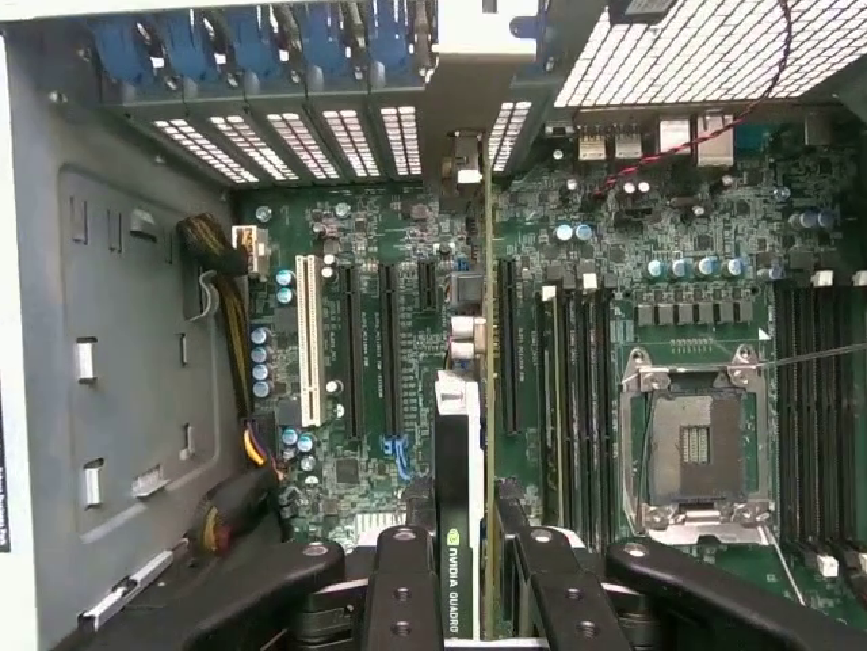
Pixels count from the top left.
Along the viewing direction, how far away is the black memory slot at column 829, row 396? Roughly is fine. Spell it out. twenty-eight centimetres
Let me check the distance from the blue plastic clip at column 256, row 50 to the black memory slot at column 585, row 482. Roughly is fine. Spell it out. twenty-four centimetres
